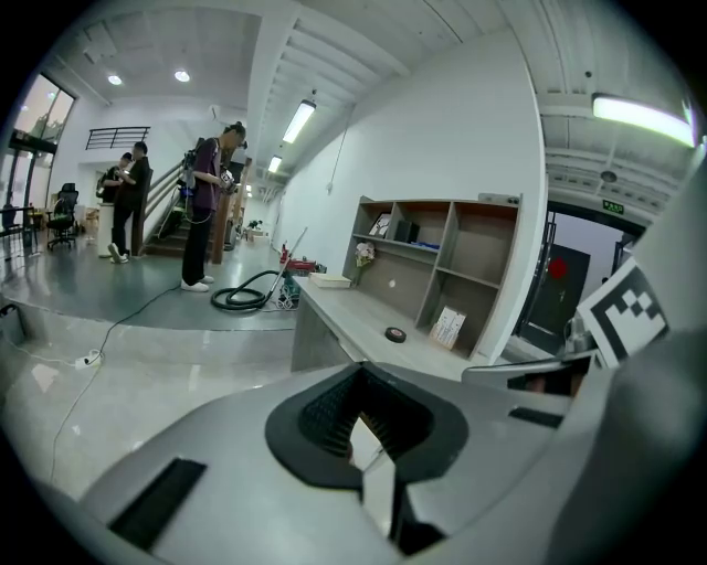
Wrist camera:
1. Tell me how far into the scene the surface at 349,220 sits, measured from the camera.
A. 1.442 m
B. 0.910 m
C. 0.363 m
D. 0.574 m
A
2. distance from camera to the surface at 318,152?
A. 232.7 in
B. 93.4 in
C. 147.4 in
B
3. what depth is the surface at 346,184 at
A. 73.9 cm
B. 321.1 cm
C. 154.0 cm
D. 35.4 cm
C
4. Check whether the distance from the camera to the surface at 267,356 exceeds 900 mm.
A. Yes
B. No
A
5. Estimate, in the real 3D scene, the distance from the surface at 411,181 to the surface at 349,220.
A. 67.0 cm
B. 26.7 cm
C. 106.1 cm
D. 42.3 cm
A
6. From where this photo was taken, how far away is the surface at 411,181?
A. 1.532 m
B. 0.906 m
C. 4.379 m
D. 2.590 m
B
